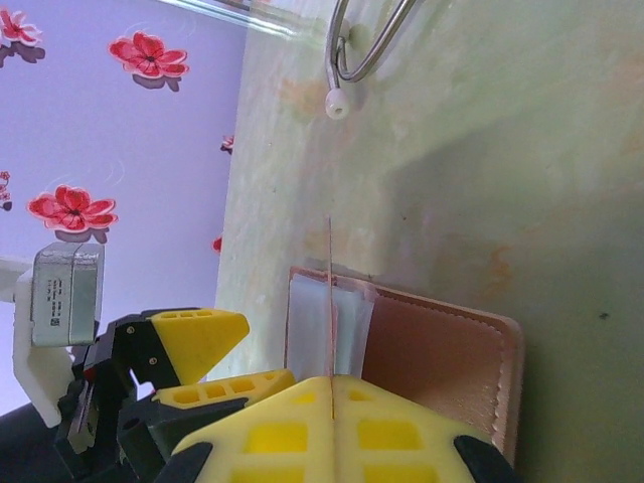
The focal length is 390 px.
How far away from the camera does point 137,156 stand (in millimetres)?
632

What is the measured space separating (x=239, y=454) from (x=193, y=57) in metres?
0.723

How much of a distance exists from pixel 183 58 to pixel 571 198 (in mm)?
709

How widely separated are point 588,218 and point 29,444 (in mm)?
227

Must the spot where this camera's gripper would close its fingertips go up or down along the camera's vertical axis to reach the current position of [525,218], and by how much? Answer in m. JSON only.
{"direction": "up", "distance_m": 0.042}

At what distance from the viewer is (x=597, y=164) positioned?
0.251ft

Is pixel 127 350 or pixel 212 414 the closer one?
pixel 212 414

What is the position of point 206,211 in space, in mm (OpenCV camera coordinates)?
(-204, -52, 676)

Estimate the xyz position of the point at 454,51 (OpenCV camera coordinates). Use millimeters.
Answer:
(41, -60, 122)

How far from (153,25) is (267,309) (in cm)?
57.8

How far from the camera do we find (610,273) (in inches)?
2.83

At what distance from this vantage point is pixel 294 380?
7.33 inches

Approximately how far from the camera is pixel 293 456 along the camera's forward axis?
61 mm

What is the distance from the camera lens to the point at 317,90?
9.75 inches

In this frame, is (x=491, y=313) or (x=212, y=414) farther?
(x=212, y=414)

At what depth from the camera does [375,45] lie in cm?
15.4

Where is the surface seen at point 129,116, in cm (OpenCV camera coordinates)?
(-31.5, -20.3, 62.6)

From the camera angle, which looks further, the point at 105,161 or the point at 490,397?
the point at 105,161

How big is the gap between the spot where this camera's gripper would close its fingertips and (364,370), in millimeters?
56

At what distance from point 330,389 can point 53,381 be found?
165 millimetres

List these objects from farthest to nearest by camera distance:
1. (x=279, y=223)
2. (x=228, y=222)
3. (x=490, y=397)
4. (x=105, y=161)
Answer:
1. (x=105, y=161)
2. (x=228, y=222)
3. (x=279, y=223)
4. (x=490, y=397)

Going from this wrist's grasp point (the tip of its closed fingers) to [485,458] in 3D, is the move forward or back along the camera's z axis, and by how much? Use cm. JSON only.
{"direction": "back", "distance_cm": 3.5}

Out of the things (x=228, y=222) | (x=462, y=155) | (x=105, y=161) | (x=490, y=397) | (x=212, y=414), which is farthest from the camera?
(x=105, y=161)

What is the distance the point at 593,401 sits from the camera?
0.072 m

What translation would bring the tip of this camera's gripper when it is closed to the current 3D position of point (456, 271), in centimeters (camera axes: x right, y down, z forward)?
(3.5, -2.8, 1.8)

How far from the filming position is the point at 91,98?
607 mm
